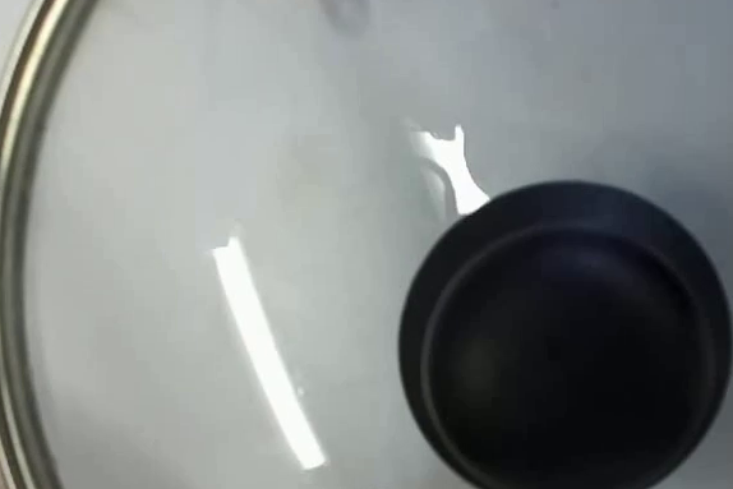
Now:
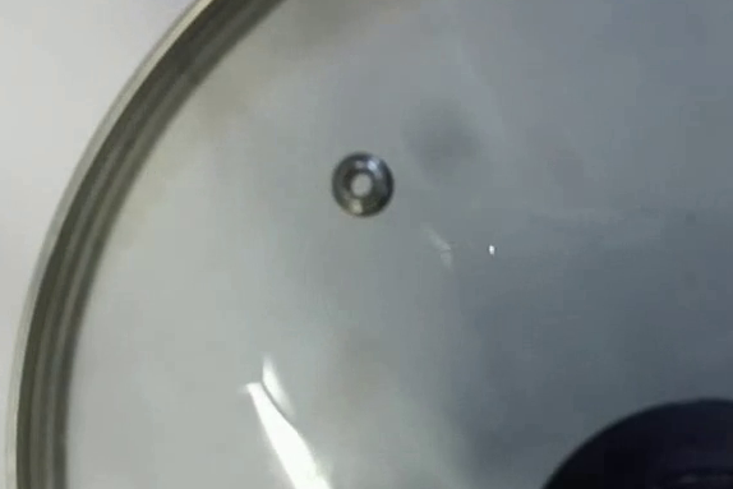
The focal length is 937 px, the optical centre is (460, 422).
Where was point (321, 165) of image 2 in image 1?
out of view
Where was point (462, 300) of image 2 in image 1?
[394, 97]
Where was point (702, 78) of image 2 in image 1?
out of view
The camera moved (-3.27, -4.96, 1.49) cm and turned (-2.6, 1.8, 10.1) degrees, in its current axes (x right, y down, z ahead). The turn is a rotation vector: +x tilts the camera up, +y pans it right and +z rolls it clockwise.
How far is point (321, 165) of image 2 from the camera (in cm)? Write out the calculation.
Match in image 1: out of view, so can't triangulate
Estimated depth: about 17.1 cm
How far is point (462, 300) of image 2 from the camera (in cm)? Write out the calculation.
Match in image 1: (394, 97)
Lens distortion: small
Without the rotation = (394, 97) rotated by (2.6, -1.8, -10.1) degrees = (302, 67)
Parallax in y = 67 - 300 = -233 px
Pixels from centre = 67 - 422 = -355 px
Depth = (focal length * move down - pixels from centre * move ahead) / parallax = (937 * (-4.96) - (-355) * 1.49) / (-233) = (-4647.52 - (-528.95)) / (-233) = -4118.57 / (-233) = 17.7 cm
